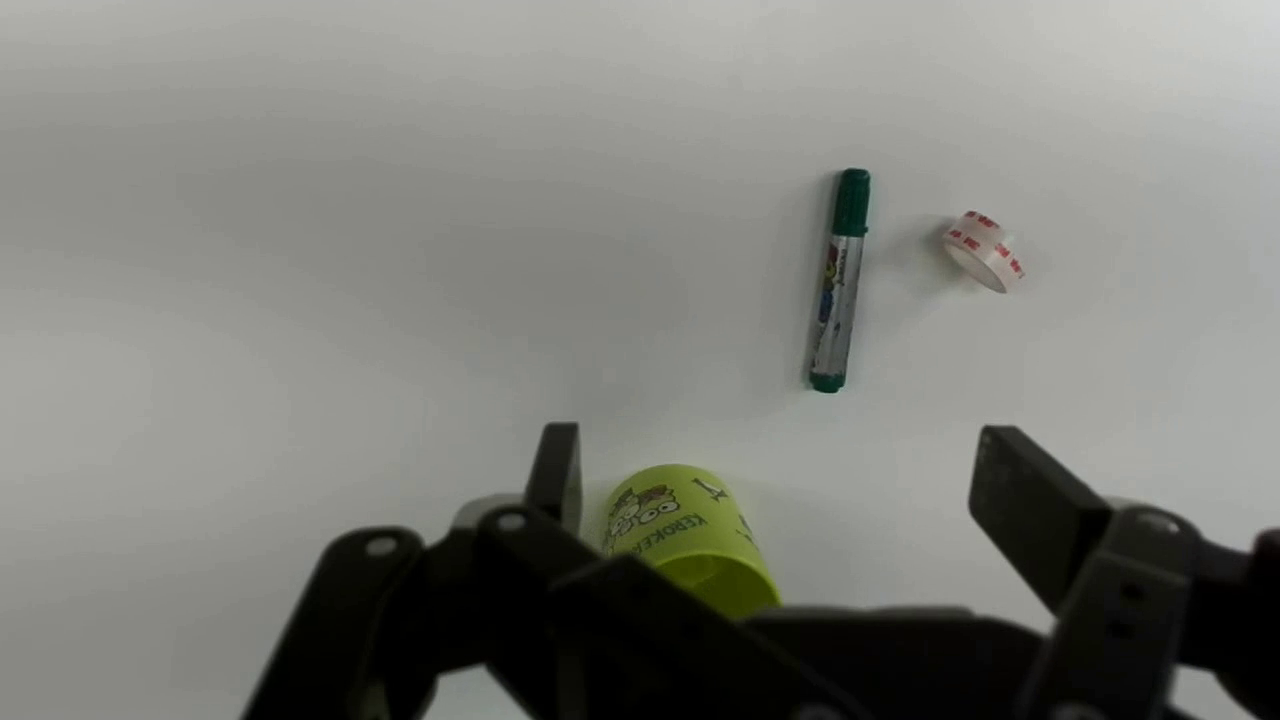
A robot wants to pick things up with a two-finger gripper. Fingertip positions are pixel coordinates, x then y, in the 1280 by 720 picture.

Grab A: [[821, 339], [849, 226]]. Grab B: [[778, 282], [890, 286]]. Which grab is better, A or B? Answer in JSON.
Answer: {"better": "B", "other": "too_narrow"}

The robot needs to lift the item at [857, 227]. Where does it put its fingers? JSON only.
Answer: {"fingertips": [[800, 279], [869, 284]]}

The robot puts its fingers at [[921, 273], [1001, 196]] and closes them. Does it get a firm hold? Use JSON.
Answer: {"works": true}

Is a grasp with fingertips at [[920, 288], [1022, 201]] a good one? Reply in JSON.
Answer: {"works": true}

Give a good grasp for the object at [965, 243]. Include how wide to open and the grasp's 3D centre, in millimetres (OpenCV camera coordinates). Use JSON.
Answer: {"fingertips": [[945, 277], [1002, 217]], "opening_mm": 42, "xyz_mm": [176, -62, 390]}

